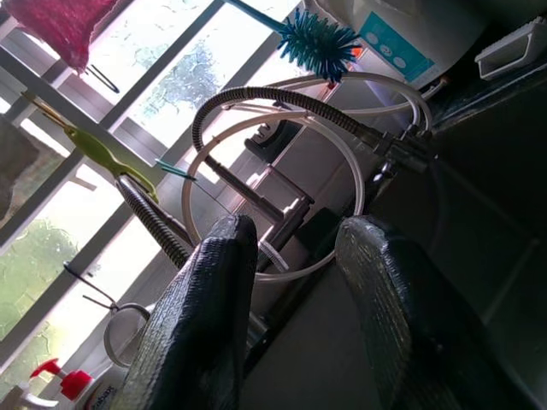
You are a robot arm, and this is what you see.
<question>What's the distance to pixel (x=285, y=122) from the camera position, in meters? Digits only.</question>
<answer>0.548</answer>
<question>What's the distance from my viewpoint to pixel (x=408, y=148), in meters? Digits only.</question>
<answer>0.339</answer>
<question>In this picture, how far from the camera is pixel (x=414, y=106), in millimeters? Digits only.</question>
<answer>377</answer>
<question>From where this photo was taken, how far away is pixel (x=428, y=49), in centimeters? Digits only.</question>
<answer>42.0</answer>
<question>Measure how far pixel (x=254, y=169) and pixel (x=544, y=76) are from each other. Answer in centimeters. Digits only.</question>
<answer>38.1</answer>
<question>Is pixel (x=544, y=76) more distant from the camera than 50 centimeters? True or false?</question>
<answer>False.</answer>
